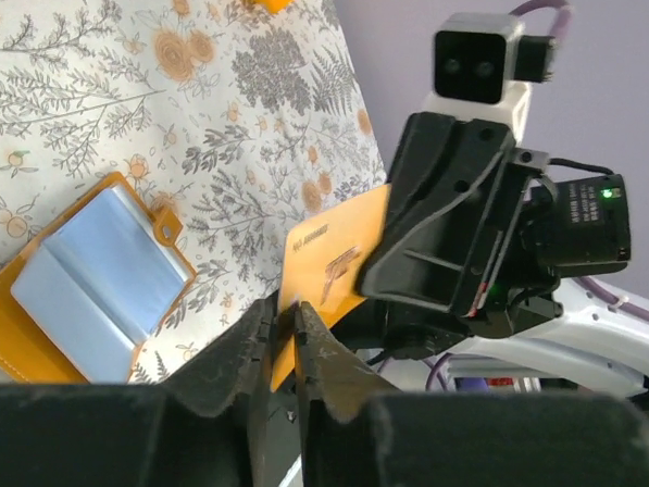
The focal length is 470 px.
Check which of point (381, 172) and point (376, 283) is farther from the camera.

Point (381, 172)

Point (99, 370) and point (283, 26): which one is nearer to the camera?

Point (99, 370)

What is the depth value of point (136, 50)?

36.3 centimetres

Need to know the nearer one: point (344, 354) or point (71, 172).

Point (344, 354)

